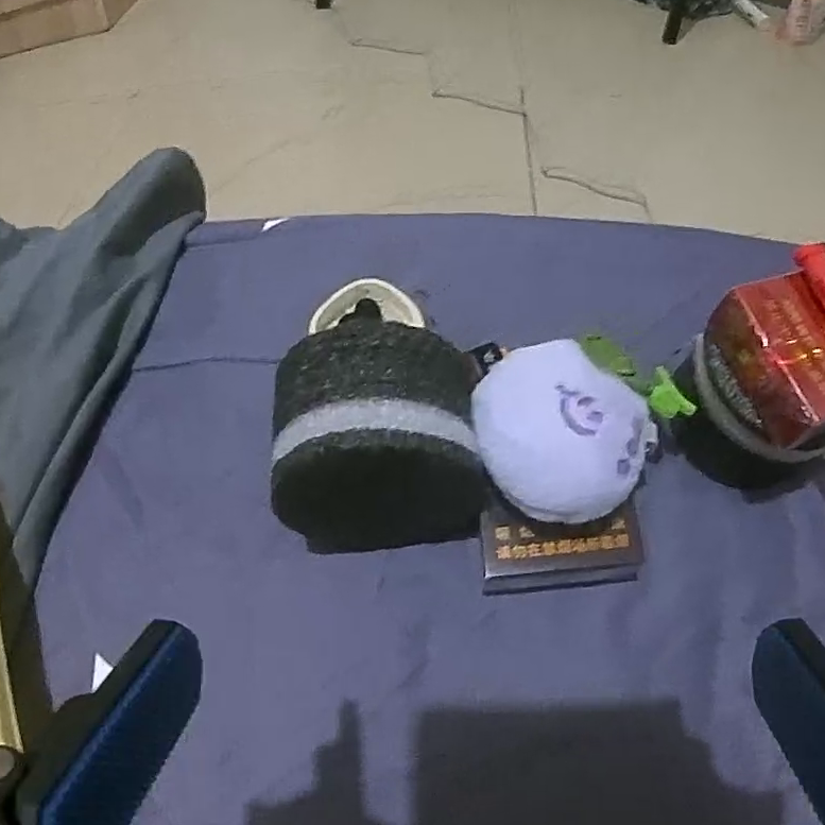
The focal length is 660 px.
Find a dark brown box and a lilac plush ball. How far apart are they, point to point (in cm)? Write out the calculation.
Dark brown box: pixel (562, 553), depth ≈ 21.9 cm
Lilac plush ball: pixel (567, 431), depth ≈ 20.0 cm
Offset in the image plane ≈ 4.1 cm
Depth offset = 21.9 - 20.0 = 1.9 cm
Distance = √(offset in the image plane² + depth offset²) = √(4.1² + 1.9²) = 4.5 cm
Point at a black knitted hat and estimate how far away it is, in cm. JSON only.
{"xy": [376, 442], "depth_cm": 18.4}
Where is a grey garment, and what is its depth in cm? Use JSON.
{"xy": [57, 293], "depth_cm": 25.6}
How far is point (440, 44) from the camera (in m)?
1.23
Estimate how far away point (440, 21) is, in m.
1.28
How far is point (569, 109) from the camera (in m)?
1.14
